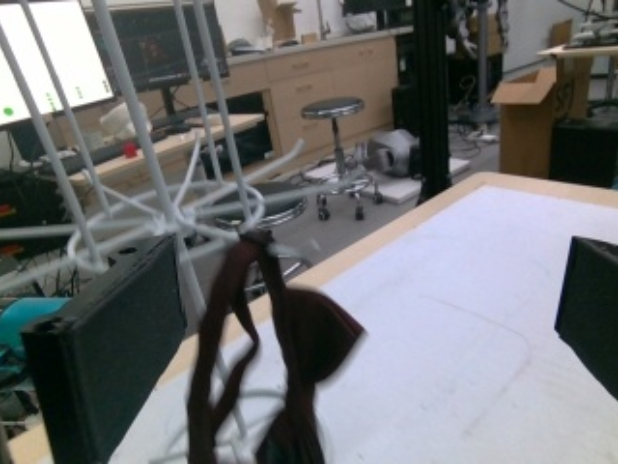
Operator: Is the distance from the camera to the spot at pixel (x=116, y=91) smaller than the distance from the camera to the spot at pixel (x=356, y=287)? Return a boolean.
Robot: false
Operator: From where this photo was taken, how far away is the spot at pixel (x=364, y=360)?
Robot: Roughly 0.39 metres.
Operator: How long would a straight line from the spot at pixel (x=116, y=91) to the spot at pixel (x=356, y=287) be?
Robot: It comes to 1.50 metres.
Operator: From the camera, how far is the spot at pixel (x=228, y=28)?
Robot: Close to 2.97 metres.
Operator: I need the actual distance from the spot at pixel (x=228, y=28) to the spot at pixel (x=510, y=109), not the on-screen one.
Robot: It's about 1.98 metres.
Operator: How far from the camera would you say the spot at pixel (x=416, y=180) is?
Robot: It's roughly 2.48 metres from the lens.
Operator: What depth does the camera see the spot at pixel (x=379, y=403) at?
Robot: That's 0.34 metres.
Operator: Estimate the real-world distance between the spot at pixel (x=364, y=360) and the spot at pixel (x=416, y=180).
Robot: Straight line: 2.22 metres.
